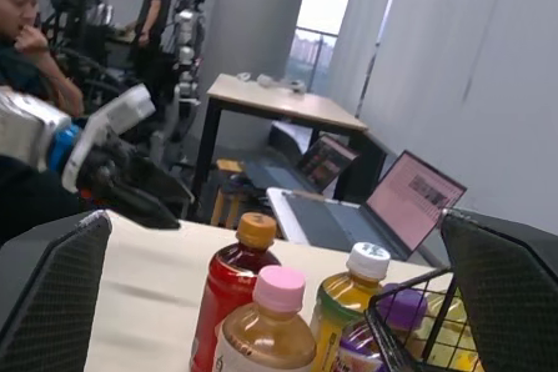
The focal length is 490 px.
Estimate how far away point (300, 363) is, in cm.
29.7
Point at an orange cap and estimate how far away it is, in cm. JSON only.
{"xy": [256, 232], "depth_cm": 39.2}
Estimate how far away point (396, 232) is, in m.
1.195
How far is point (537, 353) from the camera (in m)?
0.073
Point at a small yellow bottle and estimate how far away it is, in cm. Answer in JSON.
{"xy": [345, 295], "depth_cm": 37.0}
